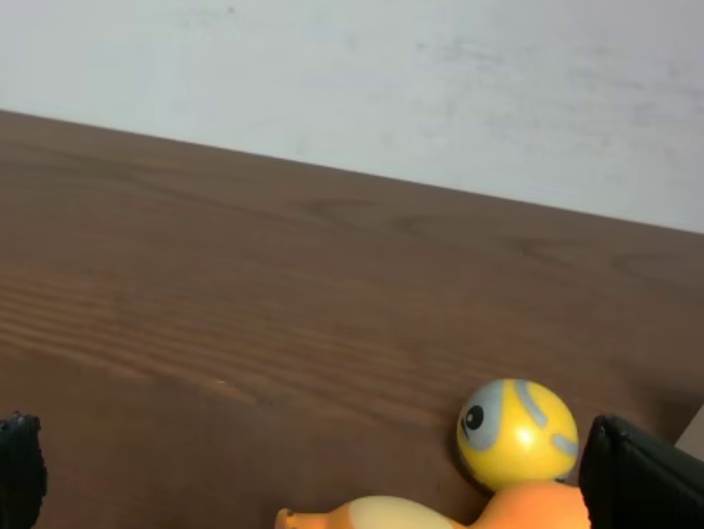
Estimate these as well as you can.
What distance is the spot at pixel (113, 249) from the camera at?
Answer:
The depth is 424 mm.
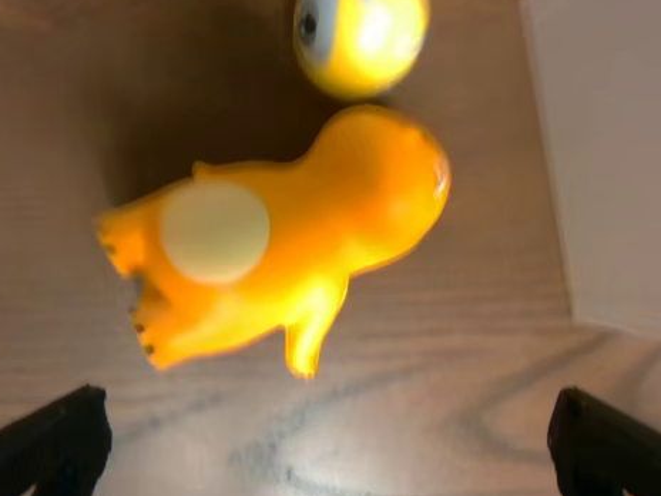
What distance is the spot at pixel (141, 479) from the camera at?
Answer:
The depth is 215 mm.
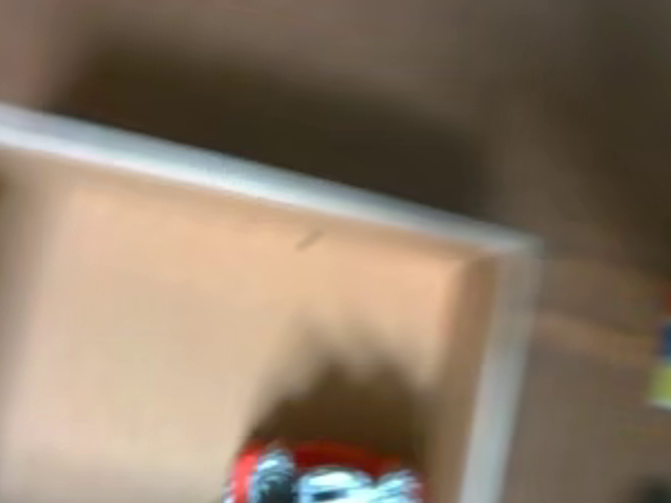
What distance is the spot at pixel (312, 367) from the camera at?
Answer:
The depth is 304 mm.
